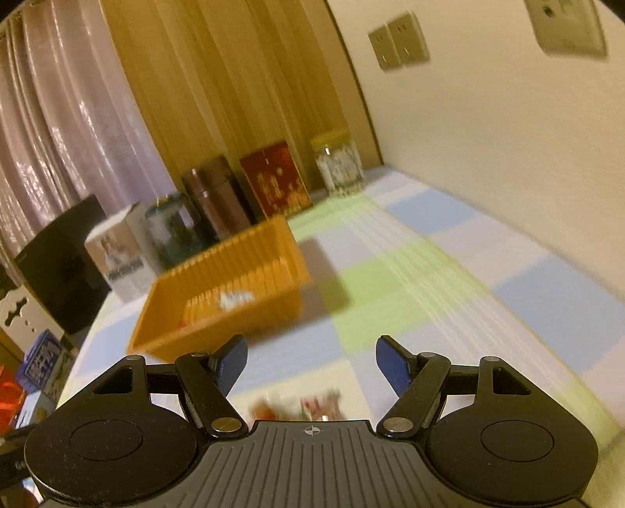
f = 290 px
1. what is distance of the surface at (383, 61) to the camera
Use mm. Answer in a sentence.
The z-distance from the camera to the surface at (383, 61) is 457 millimetres.
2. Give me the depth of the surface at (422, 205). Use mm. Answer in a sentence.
Seen from the camera, the surface at (422, 205) lies at a depth of 493 millimetres.
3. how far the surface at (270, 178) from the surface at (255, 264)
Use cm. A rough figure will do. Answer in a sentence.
distance from the surface at (270, 178) to the surface at (255, 264) is roughly 20 centimetres
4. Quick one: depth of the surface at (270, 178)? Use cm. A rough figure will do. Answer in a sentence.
Looking through the camera, the surface at (270, 178) is about 59 centimetres away.
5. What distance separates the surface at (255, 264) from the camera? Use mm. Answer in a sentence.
From where the picture was taken, the surface at (255, 264) is about 506 millimetres away.
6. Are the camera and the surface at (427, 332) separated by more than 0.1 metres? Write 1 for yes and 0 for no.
1
